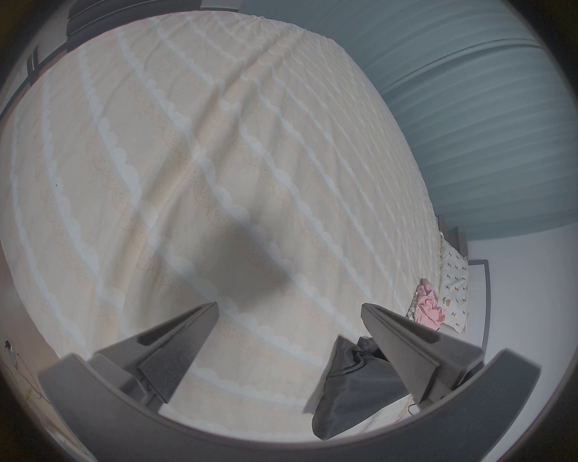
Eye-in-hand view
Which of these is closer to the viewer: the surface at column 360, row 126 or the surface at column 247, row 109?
surface at column 247, row 109
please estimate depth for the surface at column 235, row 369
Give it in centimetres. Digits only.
13
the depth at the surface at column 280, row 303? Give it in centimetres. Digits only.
18
